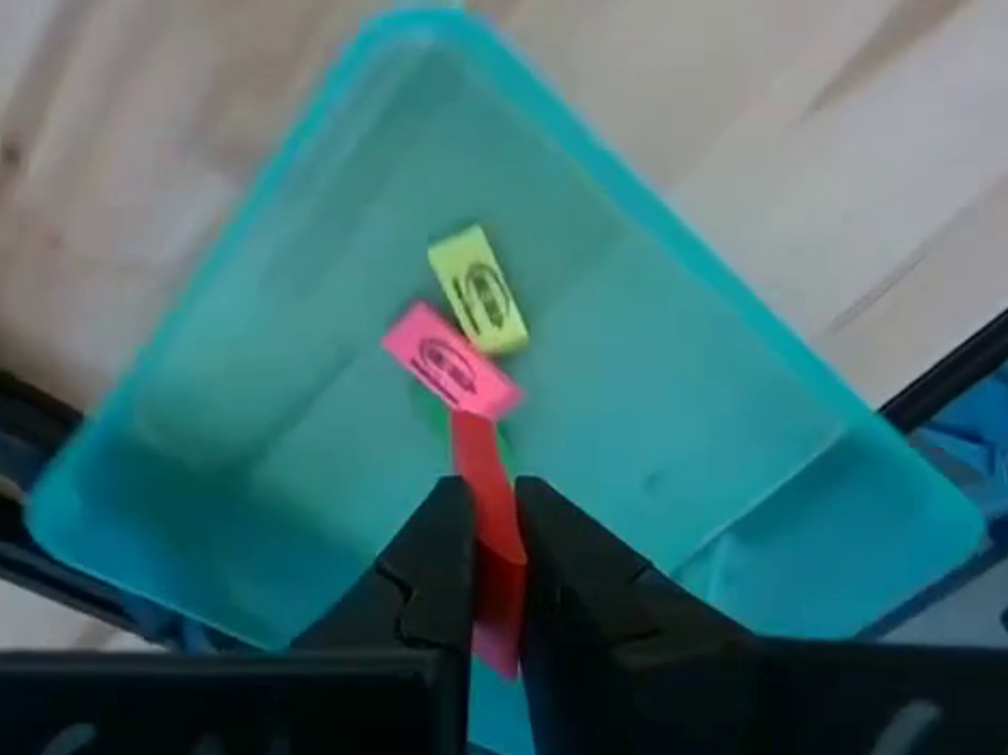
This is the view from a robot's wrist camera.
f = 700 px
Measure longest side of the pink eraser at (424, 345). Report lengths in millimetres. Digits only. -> 51
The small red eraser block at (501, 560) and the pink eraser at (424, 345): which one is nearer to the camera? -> small red eraser block
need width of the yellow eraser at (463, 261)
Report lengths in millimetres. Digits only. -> 20
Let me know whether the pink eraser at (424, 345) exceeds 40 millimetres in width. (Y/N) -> N
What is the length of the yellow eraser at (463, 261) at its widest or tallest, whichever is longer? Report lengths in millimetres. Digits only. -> 44
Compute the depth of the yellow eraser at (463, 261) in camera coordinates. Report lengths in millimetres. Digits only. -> 232
